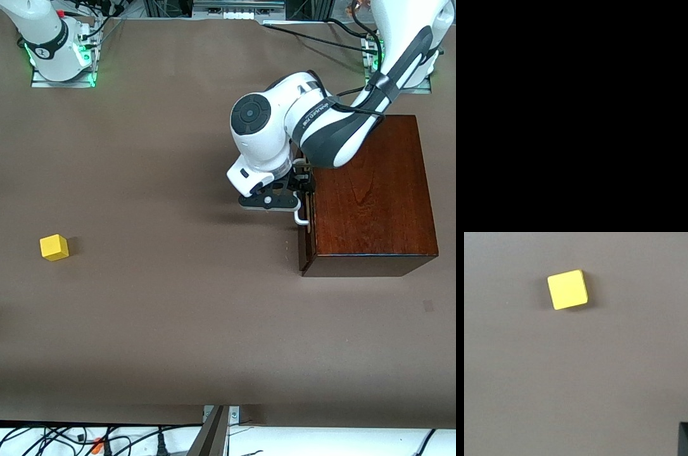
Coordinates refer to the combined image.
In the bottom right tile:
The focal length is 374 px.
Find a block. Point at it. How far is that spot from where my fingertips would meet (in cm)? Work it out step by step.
Where the fingertips would meet: at (572, 431), depth: about 16.4 cm
Block: at (567, 290), depth: about 53.9 cm
Ahead = object depth - fingertip depth = 53.9 - 16.4 = 37.5 cm
Right of the fingertips: about -3.2 cm
Down from the fingertips: about -6.8 cm
Total distance = sqrt(ahead^2 + right^2 + down^2) = sqrt(37.5^2 + (-3.2)^2 + (-6.8)^2) = 38.2 cm
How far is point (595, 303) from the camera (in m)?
0.59
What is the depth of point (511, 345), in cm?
60.1
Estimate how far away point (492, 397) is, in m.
0.61
